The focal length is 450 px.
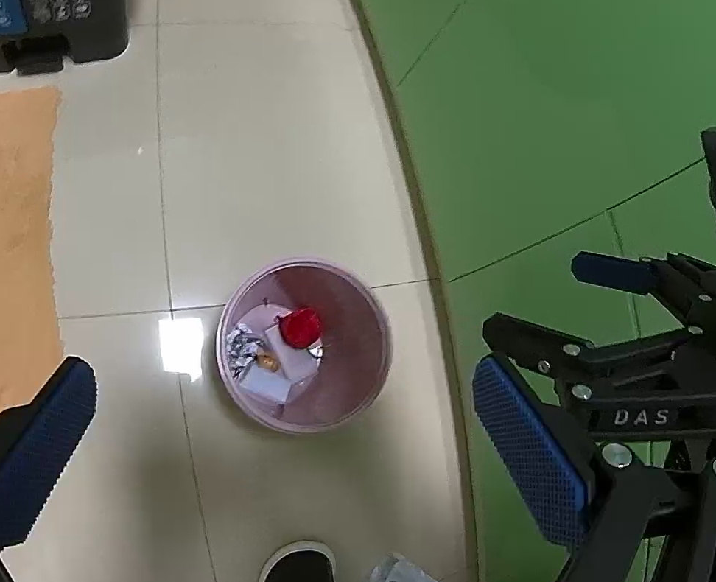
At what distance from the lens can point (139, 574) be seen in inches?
22.07

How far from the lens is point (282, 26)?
85.8cm

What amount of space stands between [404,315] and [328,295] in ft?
0.768

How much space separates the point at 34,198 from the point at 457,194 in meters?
0.713

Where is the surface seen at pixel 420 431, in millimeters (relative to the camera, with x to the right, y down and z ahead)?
(117, 251, 785)

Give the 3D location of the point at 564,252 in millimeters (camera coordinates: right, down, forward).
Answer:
(267, -42, 538)

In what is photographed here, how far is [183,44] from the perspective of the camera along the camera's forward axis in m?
0.763

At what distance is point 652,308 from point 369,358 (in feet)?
1.177

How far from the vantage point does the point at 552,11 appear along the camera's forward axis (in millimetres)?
455

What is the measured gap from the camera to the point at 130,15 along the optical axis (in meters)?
0.731

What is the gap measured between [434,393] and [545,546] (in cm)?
35.0

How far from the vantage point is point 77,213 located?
0.632m

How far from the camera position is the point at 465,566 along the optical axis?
766 mm

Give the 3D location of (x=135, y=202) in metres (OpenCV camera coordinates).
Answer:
(-0.365, -0.141, 0.674)

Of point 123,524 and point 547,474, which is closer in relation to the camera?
point 547,474

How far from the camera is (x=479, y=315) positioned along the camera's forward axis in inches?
28.31

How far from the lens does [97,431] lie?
58.6 centimetres

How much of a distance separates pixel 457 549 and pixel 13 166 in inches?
42.42

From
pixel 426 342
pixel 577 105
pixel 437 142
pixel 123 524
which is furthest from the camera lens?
pixel 426 342

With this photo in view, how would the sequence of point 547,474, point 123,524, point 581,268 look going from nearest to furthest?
1. point 547,474
2. point 581,268
3. point 123,524

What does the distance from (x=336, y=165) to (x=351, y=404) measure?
0.463 meters

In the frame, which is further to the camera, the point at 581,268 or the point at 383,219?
the point at 383,219

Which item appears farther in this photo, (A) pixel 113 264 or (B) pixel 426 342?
(B) pixel 426 342
